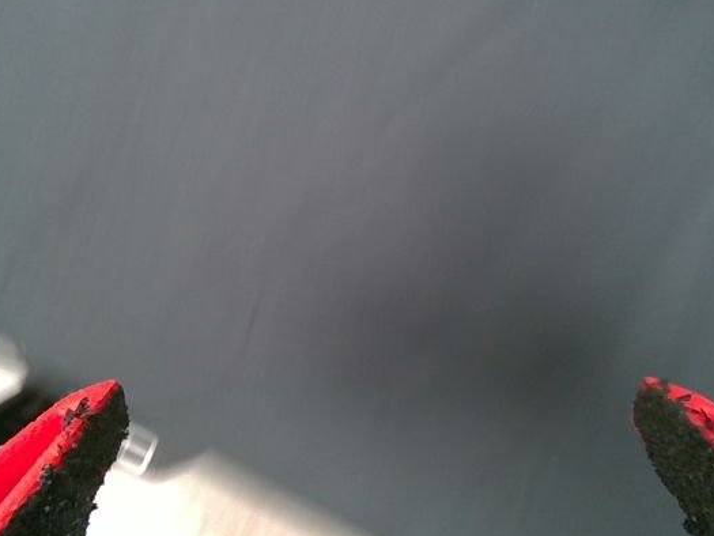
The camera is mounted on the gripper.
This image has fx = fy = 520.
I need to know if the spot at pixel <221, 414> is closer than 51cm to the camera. Yes.
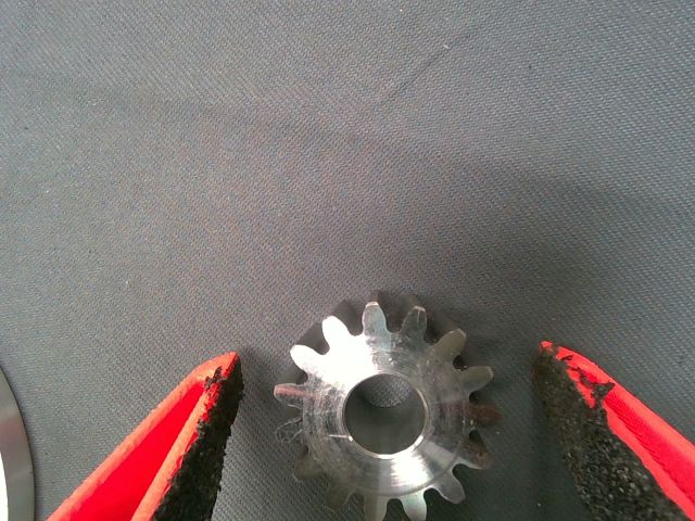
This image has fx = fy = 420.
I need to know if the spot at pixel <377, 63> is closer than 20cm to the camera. Yes.
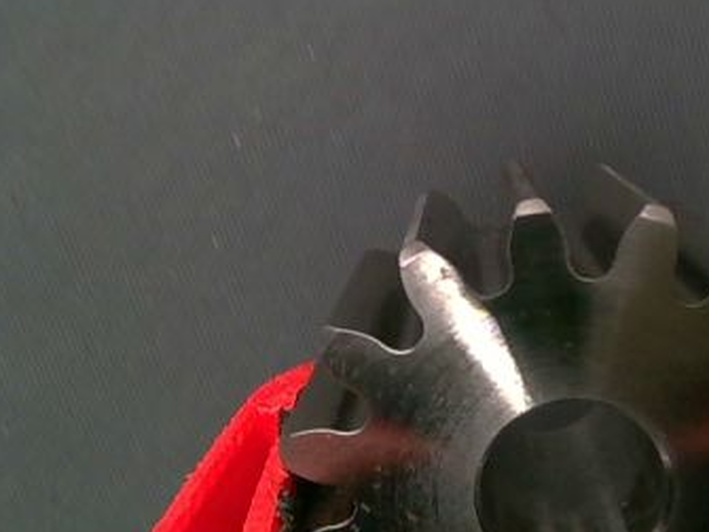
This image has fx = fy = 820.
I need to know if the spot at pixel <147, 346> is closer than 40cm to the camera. Yes.
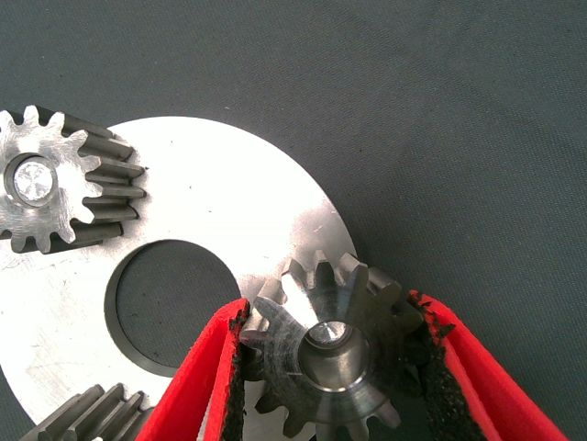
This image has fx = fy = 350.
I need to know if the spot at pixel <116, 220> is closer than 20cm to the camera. Yes.
